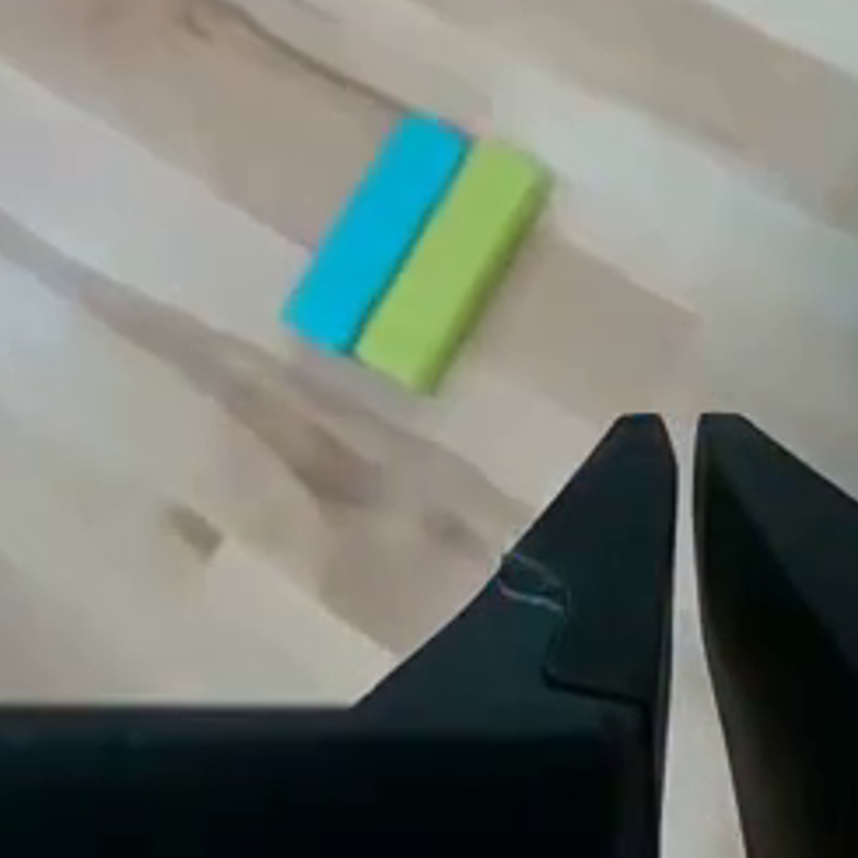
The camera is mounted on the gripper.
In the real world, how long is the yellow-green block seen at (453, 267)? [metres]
0.077m end to end.
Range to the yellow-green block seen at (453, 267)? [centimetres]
Looks like 34.2cm.
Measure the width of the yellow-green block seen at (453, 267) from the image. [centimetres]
I'd say 2.7cm.
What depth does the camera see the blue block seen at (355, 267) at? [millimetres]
Looks like 348mm.
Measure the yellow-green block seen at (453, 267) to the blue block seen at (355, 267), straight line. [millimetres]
My estimate is 31mm.
